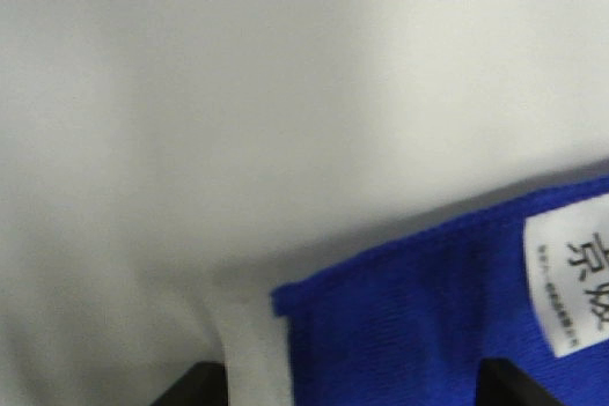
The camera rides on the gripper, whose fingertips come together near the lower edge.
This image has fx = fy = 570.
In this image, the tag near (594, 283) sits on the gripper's right.
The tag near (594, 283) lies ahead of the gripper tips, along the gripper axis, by 2 cm.
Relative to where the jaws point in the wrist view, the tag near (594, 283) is 2 cm up.
